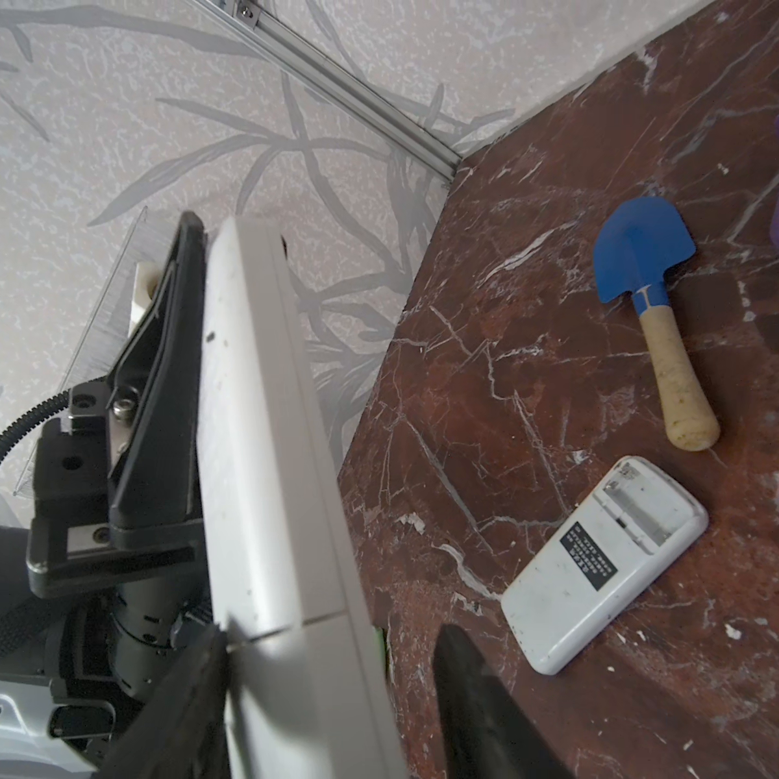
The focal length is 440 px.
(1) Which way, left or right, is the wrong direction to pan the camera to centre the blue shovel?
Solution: left
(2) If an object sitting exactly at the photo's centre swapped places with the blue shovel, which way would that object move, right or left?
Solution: right
